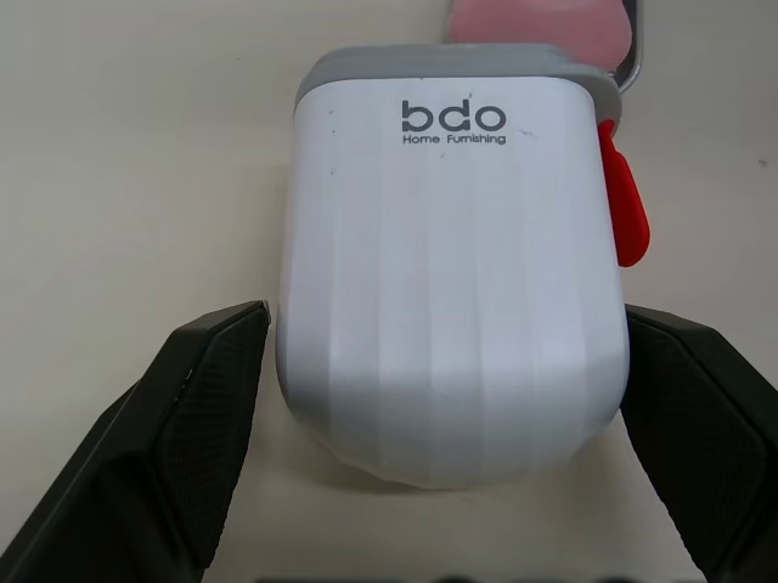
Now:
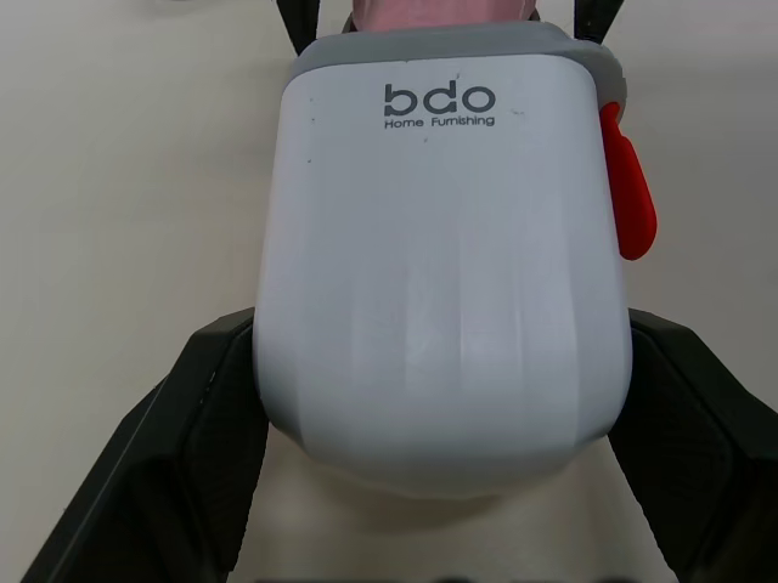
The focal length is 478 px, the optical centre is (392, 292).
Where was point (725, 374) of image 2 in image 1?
on the gripper
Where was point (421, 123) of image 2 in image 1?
moved
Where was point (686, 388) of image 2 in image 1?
on the gripper
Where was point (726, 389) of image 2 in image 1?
on the gripper
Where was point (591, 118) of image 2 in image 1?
moved
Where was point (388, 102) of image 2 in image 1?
moved
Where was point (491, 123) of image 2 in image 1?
moved
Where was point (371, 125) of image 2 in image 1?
moved
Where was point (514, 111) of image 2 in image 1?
moved
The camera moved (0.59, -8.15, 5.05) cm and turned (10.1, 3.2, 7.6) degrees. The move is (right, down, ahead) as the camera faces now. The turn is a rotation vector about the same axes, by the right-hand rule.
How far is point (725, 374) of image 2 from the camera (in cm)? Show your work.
In image 1: it moves with the camera, so can't triangulate
Estimated depth ~ 6.6 cm
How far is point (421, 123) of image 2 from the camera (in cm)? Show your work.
In image 1: it moved, so can't triangulate
Estimated depth ~ 8.3 cm
